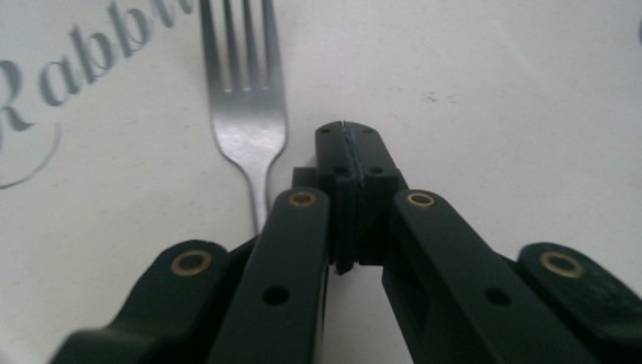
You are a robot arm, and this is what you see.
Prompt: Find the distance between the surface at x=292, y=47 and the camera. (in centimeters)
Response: 11.1 centimeters

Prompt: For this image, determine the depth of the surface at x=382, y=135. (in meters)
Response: 0.114 meters

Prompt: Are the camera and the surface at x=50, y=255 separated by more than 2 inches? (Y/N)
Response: Y

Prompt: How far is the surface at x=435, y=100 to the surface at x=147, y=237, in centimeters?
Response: 10.6 centimeters

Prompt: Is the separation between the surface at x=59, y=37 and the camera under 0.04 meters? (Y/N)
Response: N

